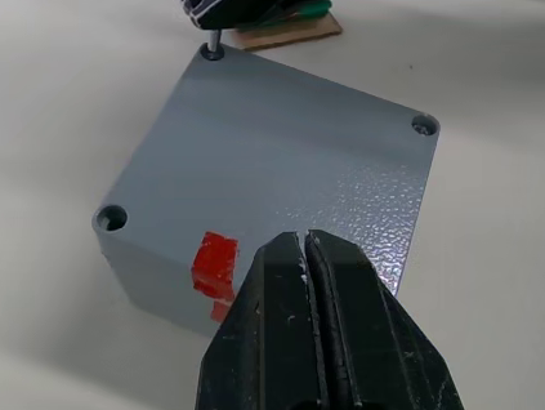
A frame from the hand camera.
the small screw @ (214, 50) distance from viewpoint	143 millimeters
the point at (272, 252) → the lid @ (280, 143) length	63 millimeters
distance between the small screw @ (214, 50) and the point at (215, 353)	100 millimeters
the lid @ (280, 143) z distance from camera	139 millimeters
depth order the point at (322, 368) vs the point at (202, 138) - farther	The point at (202, 138)
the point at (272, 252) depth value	81 millimeters
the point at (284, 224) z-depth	123 millimeters
